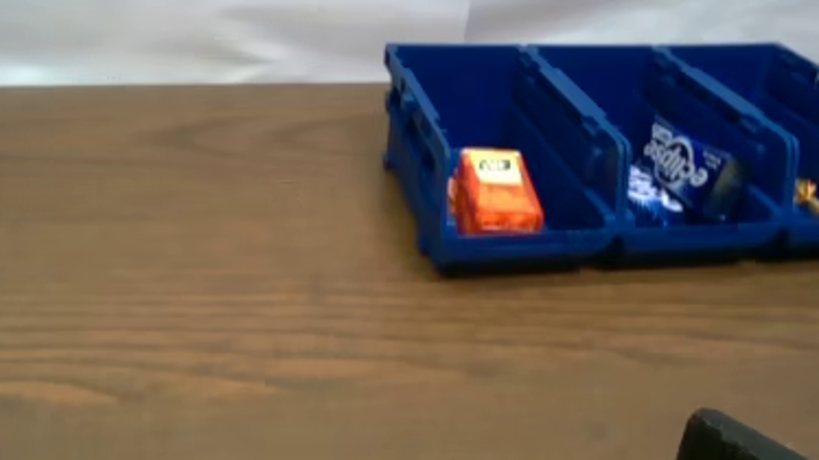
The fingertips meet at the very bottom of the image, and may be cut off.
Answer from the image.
[request] What depth does the camera see the orange box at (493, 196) at? A rough figure will do.
[reply] 39 cm
[request] lateral offset of the orange box from the end effector's fingertips. A rough figure will do.
[reply] Right by 8 cm
